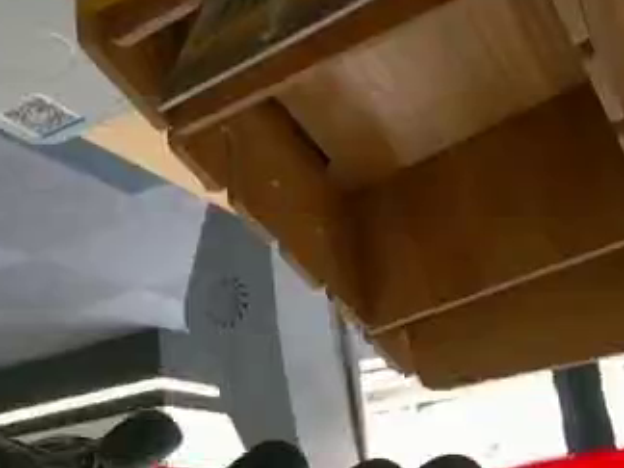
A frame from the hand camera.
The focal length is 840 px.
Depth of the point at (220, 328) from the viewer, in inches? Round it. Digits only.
57

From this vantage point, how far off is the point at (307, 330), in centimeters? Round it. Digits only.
148

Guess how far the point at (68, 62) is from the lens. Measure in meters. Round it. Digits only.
0.27

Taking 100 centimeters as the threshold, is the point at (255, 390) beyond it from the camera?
yes

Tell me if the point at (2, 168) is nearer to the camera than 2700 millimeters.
yes

